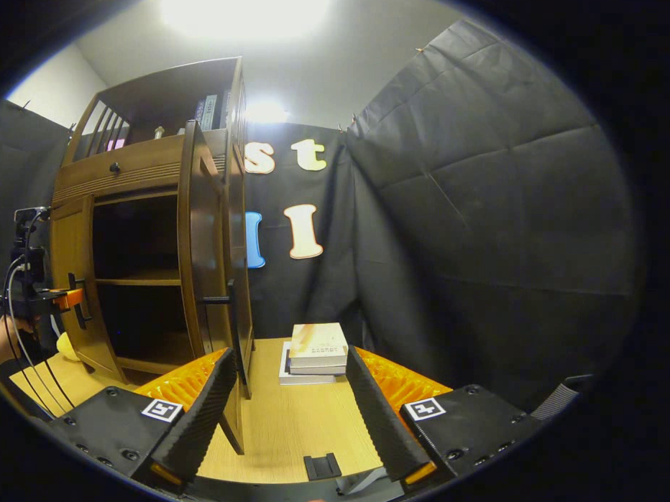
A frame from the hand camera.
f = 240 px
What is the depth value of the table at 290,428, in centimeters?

Around 35.3 cm

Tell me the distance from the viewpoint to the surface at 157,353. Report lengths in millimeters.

Around 451 mm

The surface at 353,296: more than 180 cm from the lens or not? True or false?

False

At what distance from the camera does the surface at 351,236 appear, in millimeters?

Around 1263 mm

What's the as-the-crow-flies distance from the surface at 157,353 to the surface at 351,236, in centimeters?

Around 108.6 cm

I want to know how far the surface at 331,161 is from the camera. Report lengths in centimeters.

Around 132.3 cm

